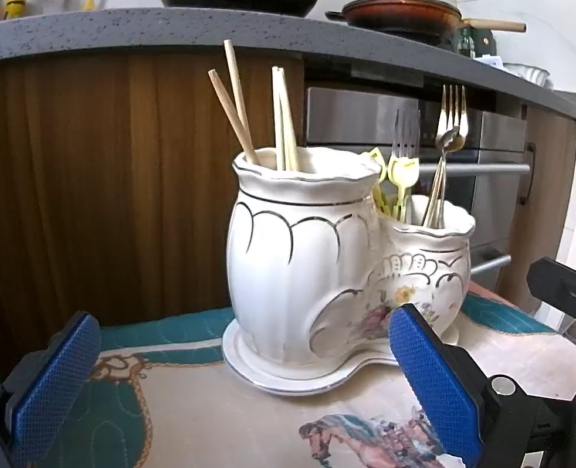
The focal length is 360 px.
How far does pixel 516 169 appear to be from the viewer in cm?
63.5

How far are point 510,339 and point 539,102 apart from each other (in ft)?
2.19

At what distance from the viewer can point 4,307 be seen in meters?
0.36

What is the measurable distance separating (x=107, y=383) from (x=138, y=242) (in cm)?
23.1

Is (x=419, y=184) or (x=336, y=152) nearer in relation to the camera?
(x=336, y=152)

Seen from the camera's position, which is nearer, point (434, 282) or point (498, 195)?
point (434, 282)

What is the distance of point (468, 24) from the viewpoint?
77.3 cm

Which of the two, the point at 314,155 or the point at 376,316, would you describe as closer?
the point at 376,316

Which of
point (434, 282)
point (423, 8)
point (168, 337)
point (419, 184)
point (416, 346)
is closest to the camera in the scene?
point (416, 346)

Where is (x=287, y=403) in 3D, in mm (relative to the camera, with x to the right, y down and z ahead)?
(2, 113, 224)

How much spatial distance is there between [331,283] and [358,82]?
532mm

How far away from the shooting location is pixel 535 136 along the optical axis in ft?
2.38

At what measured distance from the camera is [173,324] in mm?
285

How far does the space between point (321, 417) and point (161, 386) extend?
0.355 ft

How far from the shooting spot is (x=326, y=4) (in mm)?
971

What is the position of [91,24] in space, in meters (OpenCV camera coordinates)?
(-0.195, -0.212, 0.281)

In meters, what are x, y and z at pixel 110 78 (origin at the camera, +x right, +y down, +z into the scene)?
(-0.191, -0.169, 0.333)

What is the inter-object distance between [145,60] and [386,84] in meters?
0.46

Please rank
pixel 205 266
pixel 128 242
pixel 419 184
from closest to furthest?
pixel 128 242, pixel 205 266, pixel 419 184

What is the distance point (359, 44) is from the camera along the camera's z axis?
0.42 m

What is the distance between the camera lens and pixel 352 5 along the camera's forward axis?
0.76 metres

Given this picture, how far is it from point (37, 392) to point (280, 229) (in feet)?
0.45

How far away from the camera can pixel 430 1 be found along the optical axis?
671 millimetres
